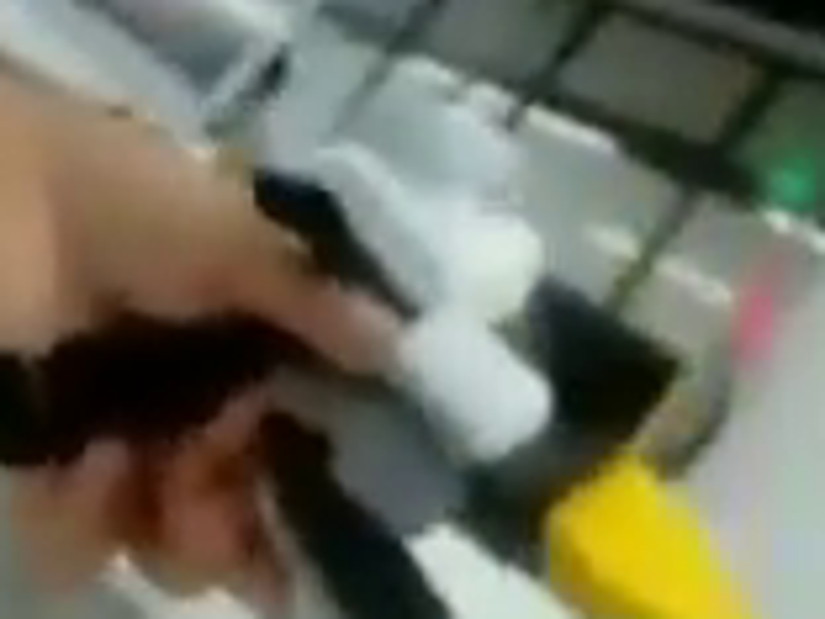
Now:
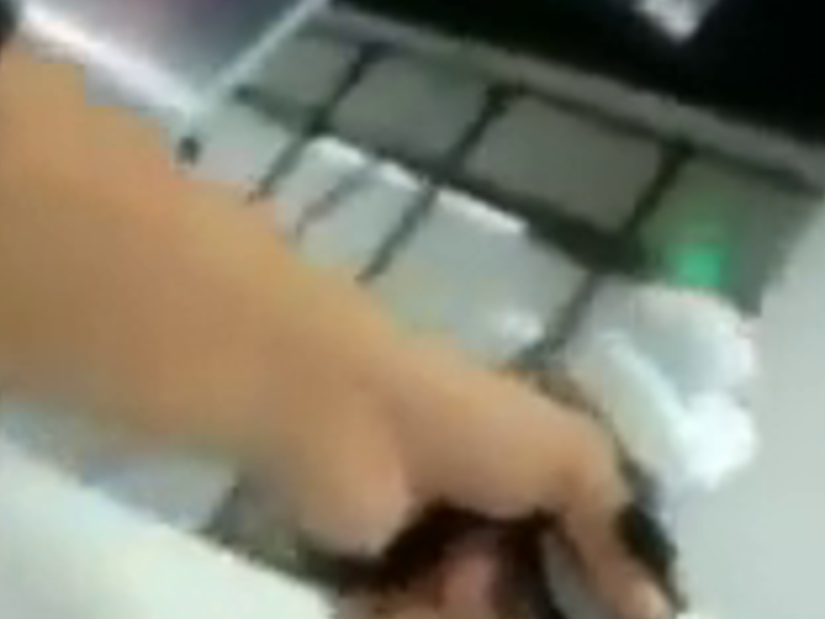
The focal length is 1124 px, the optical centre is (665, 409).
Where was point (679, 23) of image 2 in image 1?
out of view
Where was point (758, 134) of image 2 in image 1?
out of view
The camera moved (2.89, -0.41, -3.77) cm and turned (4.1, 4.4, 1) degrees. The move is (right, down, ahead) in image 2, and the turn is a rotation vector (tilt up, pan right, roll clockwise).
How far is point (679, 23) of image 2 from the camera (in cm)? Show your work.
Same point in image 1: out of view, so can't triangulate
Depth ≈ 62.6 cm
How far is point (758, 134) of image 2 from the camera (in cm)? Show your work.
Same point in image 1: out of view, so can't triangulate
Depth ≈ 415.9 cm
